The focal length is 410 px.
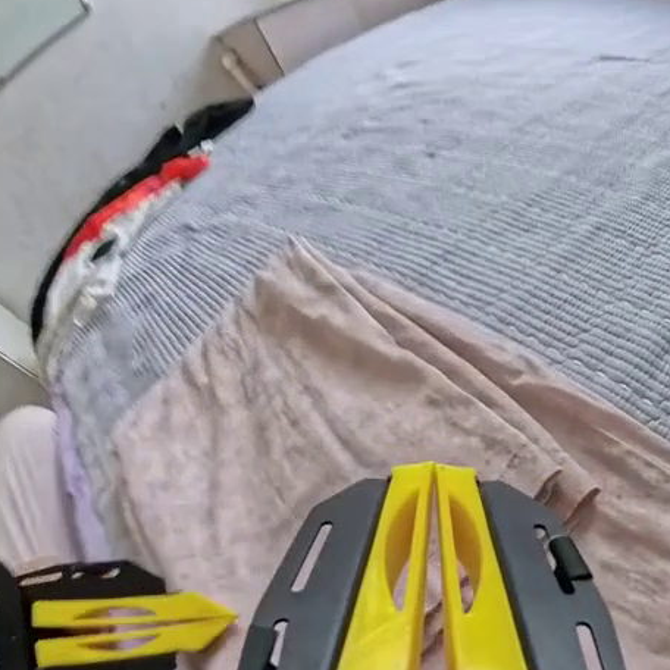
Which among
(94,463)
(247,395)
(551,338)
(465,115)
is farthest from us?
(465,115)

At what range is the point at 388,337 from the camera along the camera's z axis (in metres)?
0.292

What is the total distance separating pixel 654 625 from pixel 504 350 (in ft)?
0.594

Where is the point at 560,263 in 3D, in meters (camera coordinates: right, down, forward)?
(0.175, -0.066, 0.302)

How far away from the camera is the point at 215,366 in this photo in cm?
38.6

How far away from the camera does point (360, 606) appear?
6.5 centimetres

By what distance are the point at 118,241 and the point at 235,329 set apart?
1.742 ft

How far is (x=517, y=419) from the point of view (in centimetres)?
21.0

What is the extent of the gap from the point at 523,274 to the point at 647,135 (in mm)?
303

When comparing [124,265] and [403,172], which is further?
[124,265]

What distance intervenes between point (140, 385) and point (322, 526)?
0.419 m

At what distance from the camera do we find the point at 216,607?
0.714 feet

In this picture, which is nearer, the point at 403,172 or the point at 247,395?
the point at 247,395

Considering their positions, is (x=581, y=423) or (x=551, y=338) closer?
(x=581, y=423)

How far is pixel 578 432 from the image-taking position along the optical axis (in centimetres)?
19.4

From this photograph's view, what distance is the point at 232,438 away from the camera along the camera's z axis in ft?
1.045

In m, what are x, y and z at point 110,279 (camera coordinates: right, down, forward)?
(-0.382, -0.112, 0.681)

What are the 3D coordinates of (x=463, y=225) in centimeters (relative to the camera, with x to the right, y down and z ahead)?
(11.5, -10.7, 37.8)

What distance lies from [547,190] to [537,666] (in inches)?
16.63

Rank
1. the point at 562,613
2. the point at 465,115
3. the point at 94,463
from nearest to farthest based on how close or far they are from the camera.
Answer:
the point at 562,613 < the point at 94,463 < the point at 465,115

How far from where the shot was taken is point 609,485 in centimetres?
16.8

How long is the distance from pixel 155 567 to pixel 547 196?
1.607 feet

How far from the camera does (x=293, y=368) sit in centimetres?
32.8
